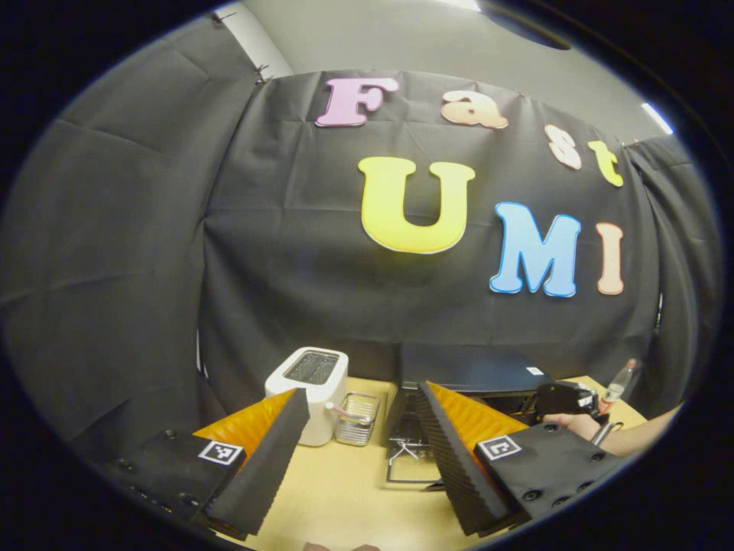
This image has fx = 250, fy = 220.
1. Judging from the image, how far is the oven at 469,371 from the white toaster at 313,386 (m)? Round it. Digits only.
0.31
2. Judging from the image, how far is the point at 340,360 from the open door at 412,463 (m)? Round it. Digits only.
0.31
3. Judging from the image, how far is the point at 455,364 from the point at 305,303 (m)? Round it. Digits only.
0.47
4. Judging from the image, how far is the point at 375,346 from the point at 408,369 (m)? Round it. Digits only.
0.28
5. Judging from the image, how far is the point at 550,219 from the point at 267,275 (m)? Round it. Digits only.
0.94
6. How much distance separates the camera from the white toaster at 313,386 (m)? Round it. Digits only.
0.39
